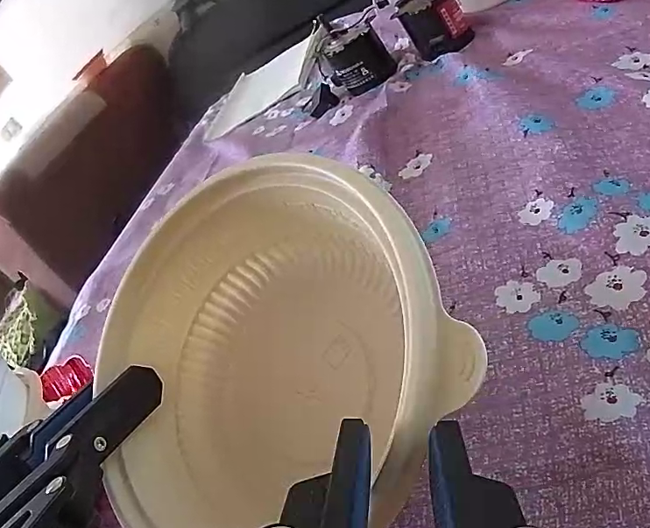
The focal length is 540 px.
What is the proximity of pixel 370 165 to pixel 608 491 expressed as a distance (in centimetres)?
27.5

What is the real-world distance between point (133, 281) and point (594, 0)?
43.1 centimetres

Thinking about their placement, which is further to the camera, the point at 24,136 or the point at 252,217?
the point at 24,136

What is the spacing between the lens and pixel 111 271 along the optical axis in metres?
0.598

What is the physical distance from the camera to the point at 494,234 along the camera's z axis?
27.4 cm

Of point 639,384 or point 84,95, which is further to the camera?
point 84,95

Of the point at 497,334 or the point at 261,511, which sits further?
the point at 497,334

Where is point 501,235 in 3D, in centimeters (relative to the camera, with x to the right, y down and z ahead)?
(9.2, -1.5, 27.1)

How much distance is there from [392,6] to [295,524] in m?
0.523

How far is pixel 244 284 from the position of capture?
0.662 feet

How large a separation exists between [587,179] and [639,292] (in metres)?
0.081

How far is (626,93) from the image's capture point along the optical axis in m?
0.282

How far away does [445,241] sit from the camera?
0.965 feet

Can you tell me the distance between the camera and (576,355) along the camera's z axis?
0.643 feet

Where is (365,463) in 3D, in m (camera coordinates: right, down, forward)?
(0.008, 0.040, 0.102)

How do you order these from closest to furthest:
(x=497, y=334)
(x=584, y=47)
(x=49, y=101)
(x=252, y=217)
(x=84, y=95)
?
(x=252, y=217), (x=497, y=334), (x=584, y=47), (x=84, y=95), (x=49, y=101)

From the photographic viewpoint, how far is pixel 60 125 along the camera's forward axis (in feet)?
5.125

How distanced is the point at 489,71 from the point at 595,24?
9.7 centimetres

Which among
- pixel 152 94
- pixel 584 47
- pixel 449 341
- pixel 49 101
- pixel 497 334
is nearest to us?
pixel 449 341

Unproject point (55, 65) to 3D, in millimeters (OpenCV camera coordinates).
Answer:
(-1251, -911, 2128)

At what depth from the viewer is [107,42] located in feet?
6.617

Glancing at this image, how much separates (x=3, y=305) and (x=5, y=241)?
216.7 cm

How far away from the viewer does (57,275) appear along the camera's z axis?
1.458m
